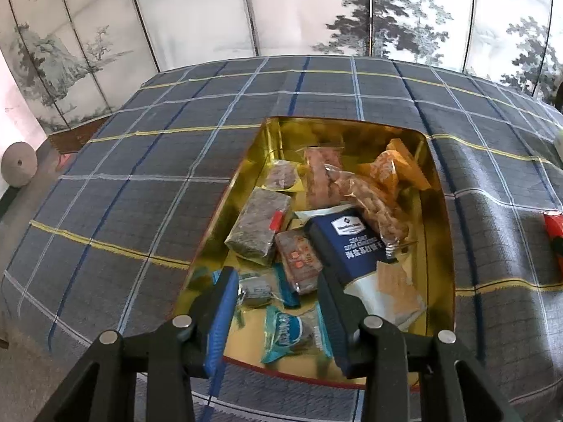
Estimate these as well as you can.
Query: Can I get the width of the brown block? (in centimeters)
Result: 3.7 centimetres
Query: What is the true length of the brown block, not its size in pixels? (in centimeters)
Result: 6.4 centimetres
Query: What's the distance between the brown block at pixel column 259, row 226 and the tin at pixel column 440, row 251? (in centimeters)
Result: 14.6 centimetres
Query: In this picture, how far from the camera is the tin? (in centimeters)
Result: 16.2 centimetres
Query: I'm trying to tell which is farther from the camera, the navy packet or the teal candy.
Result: the navy packet
